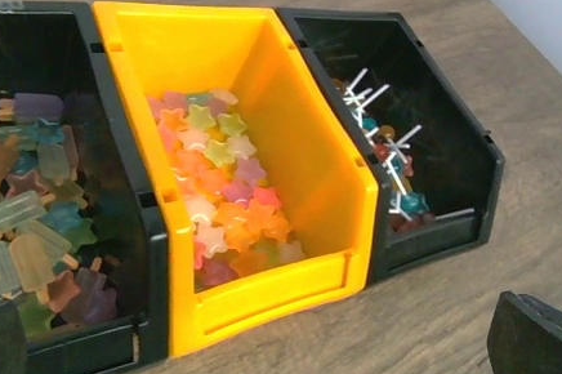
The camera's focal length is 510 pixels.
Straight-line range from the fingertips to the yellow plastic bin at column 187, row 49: 242 mm.
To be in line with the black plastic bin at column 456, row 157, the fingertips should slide 144 mm to the right.
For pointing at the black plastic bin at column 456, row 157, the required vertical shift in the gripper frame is down.
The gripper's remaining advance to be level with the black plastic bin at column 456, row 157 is 250 mm.
